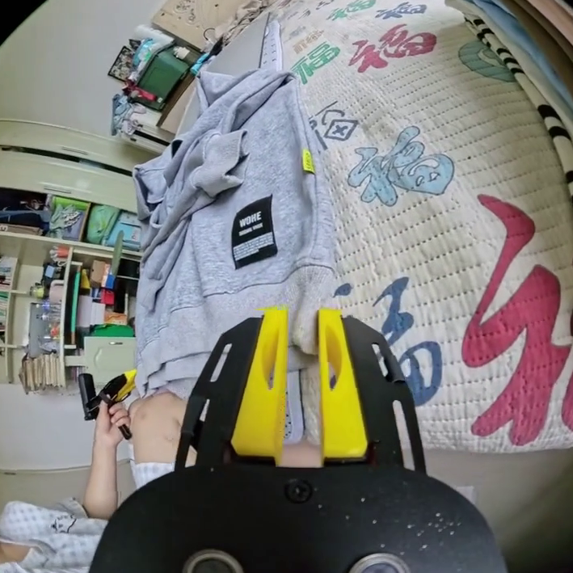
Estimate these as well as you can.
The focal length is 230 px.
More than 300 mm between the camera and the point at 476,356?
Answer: Nope.
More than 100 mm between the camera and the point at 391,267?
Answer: Yep.
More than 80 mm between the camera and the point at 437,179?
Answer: Yep.
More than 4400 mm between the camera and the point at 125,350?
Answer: Nope.
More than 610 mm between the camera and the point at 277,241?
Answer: Nope.
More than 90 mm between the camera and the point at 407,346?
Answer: Yep.
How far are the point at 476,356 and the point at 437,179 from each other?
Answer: Roughly 143 mm.
